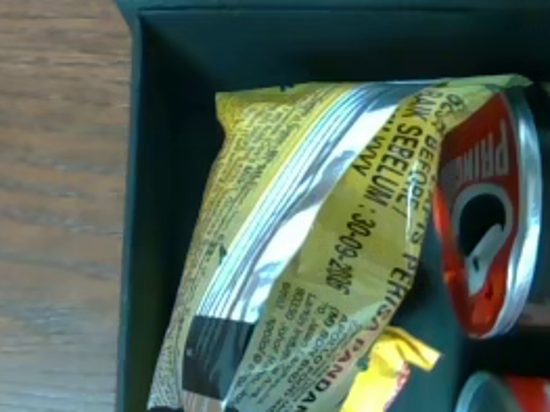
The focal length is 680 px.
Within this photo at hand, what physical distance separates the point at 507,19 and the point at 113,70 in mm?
132

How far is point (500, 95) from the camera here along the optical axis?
176 mm

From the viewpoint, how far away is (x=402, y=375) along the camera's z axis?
0.198 m

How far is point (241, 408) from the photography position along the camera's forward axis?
9.4 cm

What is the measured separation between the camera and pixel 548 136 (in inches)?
6.54

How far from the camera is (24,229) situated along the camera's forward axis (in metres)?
0.228

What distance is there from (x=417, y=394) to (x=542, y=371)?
0.038m

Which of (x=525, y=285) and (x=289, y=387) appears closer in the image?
(x=289, y=387)

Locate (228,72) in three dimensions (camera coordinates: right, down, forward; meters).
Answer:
(-0.013, -0.037, 0.188)

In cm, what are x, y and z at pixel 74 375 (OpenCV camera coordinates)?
(-6.8, 5.7, 22.3)

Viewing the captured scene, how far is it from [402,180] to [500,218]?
76 millimetres

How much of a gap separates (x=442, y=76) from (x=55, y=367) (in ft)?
0.500

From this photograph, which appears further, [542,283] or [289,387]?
[542,283]

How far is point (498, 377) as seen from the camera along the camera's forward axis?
0.186m

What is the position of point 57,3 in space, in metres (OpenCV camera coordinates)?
(-0.079, -0.073, 0.237)

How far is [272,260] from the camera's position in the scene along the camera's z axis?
0.327 feet

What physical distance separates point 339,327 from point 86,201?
0.146 meters

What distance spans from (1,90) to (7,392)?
10.6cm

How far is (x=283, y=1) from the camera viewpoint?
0.500 feet

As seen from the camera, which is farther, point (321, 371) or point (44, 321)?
point (44, 321)

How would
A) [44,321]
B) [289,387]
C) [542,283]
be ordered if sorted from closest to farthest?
[289,387], [542,283], [44,321]

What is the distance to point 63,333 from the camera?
22.4cm

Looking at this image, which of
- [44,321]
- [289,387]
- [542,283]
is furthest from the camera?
[44,321]
